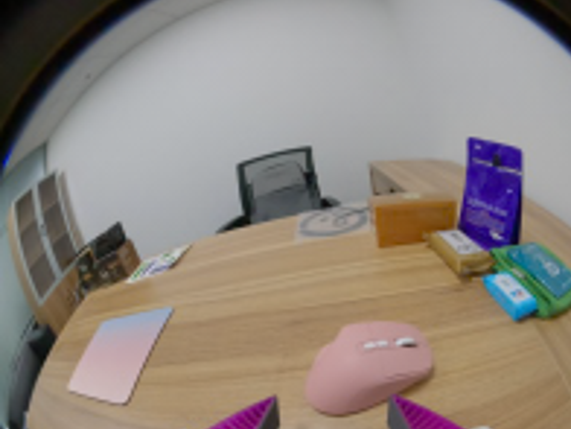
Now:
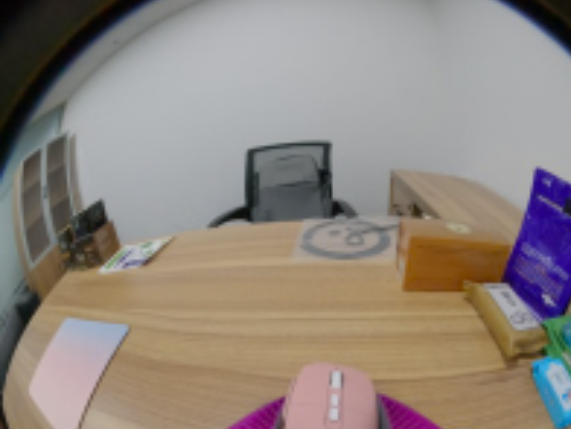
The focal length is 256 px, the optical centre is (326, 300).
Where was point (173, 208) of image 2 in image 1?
[173, 228]
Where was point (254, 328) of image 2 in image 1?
[275, 286]
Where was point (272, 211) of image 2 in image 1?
[269, 215]
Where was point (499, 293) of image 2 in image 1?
[449, 234]
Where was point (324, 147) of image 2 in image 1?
[306, 152]
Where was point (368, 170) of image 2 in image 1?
[350, 166]
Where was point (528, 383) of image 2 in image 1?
[482, 291]
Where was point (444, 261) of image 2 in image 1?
[404, 220]
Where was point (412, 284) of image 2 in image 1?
[384, 242]
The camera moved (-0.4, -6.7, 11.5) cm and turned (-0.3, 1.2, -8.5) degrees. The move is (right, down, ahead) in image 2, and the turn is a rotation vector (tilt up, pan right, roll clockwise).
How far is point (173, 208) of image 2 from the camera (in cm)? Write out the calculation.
In image 1: (173, 228)
Lens distortion: too large to triangulate
Estimated depth ≈ 159.4 cm
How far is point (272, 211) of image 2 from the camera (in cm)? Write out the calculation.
In image 1: (269, 215)
Lens distortion: small
With the camera's turn undone = (269, 215) rotated by (0.3, -1.2, 8.5) degrees = (277, 205)
Disparity in y = 205 − 211 = -6 px, too small to triangulate
Estimated depth ≈ 100.9 cm
